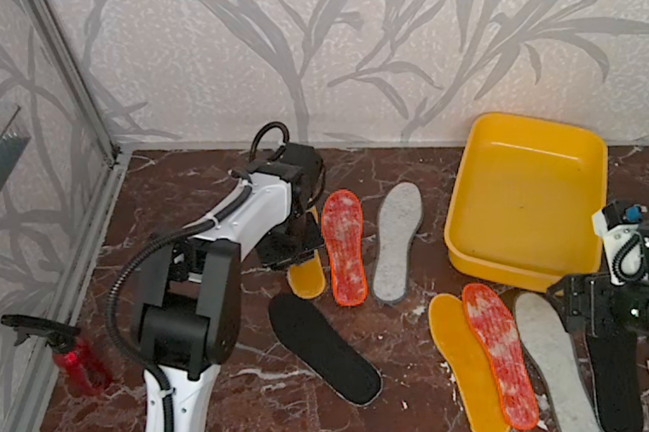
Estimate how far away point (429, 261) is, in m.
1.06
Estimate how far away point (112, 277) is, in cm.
104.4
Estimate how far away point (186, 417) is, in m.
0.63
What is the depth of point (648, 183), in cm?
117.7
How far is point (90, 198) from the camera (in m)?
1.21
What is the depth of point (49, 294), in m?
1.07
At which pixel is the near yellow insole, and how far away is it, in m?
(449, 323), 0.984 m
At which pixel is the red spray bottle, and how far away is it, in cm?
(84, 377), 90.4 cm
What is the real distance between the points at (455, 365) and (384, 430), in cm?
14.4
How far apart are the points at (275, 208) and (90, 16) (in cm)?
54.6
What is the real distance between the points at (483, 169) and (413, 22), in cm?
30.4
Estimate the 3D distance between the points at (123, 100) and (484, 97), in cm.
68.1
